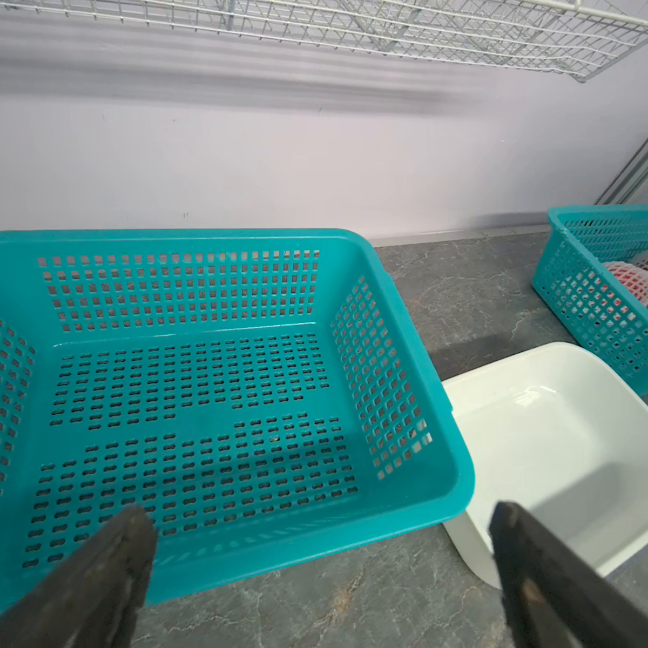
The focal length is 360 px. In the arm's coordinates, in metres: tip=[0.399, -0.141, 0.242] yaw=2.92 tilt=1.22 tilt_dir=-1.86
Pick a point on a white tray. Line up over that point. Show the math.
White tray: pixel (574, 451)
Going straight down, the gripper lands at: (256, 622)
Error right in the picture: about 0.327 m
Error up in the picture: about 0.140 m
Picture right, in the arm's axes = (cos(yaw), sin(yaw)) = (cos(2.92), sin(2.92)) = (-0.976, 0.220)
Picture up, in the arm's axes = (-sin(yaw), cos(yaw)) = (-0.220, -0.976)
Move = error right * picture right + error up * picture up = 0.327 * (-0.976, 0.220) + 0.140 * (-0.220, -0.976) = (-0.350, -0.065) m
Goal = tip + move = (0.399, -0.141) + (-0.350, -0.065) = (0.049, -0.206) m
Length of the move = sqrt((-0.350)^2 + (-0.065)^2) = 0.356 m
Lined up to begin with (within 0.02 m)? 0.356 >= 0.02, so no
